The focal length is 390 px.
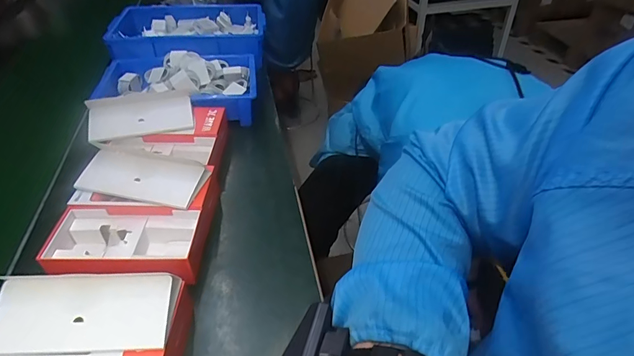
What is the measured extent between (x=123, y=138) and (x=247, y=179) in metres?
0.222

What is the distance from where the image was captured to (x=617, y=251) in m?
0.194

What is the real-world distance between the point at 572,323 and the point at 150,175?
516mm

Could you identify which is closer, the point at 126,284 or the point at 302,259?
the point at 126,284

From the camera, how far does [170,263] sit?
1.562 ft

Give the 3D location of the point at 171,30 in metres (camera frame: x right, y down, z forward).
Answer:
(-0.395, -0.402, 1.066)

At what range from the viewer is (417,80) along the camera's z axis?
807mm

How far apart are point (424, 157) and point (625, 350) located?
206mm

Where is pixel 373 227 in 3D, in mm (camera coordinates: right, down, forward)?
(49, 42, 336)

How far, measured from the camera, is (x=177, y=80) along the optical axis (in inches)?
30.93

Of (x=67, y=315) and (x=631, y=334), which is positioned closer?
(x=631, y=334)

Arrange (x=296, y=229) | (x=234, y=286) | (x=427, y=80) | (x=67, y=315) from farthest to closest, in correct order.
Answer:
(x=427, y=80) > (x=296, y=229) > (x=234, y=286) > (x=67, y=315)

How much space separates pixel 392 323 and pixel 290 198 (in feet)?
1.322

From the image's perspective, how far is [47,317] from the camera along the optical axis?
384mm

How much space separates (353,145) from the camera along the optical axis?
40.65 inches

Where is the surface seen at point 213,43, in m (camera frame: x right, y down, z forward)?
(-0.251, -0.326, 0.950)

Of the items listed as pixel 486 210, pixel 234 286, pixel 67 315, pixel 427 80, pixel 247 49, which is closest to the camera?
pixel 486 210

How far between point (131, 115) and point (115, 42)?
0.361 meters

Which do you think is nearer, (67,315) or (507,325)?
(507,325)

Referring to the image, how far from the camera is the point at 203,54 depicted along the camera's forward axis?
942 mm

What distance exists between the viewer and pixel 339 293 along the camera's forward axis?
298 mm

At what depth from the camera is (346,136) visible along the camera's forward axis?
1.040 m

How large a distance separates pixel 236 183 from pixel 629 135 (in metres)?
0.541
